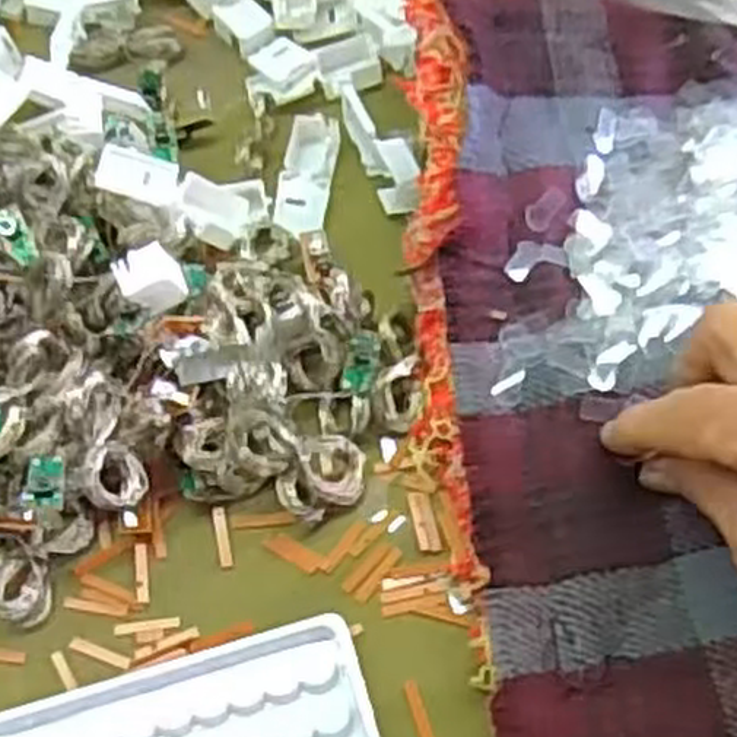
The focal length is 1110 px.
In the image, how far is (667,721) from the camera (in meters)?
0.314

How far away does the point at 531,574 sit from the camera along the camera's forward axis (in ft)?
1.123

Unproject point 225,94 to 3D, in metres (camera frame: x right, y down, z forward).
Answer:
(-0.059, -0.111, 0.466)

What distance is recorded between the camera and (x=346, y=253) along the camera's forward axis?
42.6 cm

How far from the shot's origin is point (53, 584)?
359 millimetres

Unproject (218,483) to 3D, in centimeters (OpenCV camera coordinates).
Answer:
(-5.1, 3.9, 37.2)

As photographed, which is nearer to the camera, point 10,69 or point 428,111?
point 428,111

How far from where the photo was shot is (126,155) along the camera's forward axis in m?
0.412

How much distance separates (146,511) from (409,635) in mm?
98

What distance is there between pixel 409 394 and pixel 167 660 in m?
0.122

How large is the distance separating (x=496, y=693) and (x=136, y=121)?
0.861ft

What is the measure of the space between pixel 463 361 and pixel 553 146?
0.091 m

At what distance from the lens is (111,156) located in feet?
1.338

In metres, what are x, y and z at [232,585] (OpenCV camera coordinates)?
(-0.045, 0.072, 0.359)

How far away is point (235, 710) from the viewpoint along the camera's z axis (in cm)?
33.4

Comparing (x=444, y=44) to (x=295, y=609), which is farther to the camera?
(x=444, y=44)

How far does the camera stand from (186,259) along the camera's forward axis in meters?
0.412

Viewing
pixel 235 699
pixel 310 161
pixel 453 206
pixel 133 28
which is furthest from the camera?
pixel 133 28

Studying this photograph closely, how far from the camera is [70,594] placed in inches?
14.10

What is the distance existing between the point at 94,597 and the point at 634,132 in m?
0.257

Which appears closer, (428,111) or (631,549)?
(631,549)

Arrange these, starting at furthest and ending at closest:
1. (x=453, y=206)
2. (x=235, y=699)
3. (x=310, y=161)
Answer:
1. (x=310, y=161)
2. (x=453, y=206)
3. (x=235, y=699)

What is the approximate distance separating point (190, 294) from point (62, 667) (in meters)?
0.133
